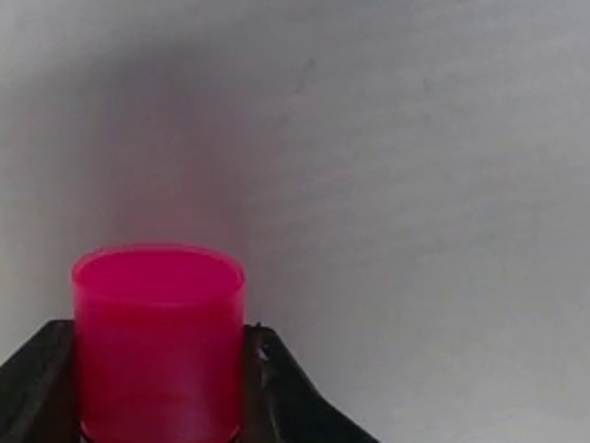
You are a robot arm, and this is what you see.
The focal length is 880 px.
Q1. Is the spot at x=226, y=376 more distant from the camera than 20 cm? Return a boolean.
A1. False

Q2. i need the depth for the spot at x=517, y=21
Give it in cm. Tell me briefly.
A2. Approximately 14 cm.

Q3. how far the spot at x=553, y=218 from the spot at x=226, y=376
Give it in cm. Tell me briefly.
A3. That's roughly 6 cm.

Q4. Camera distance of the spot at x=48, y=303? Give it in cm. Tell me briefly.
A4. Around 16 cm.

